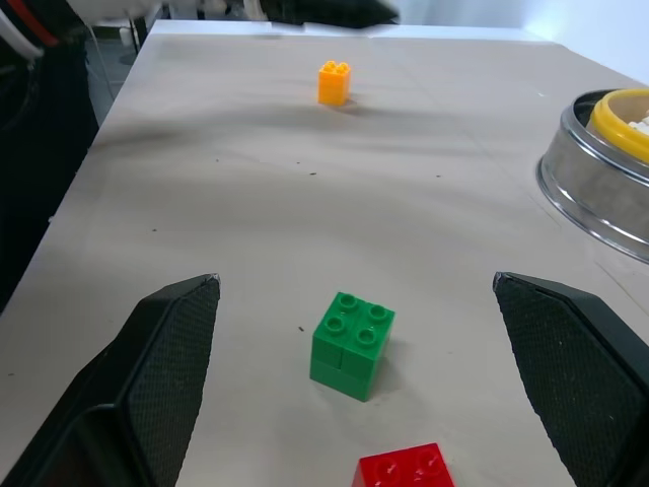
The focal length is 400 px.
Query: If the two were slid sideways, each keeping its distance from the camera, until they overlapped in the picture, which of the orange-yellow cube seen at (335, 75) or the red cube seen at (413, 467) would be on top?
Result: the red cube
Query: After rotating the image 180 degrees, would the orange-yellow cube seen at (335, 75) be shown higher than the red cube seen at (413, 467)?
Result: no
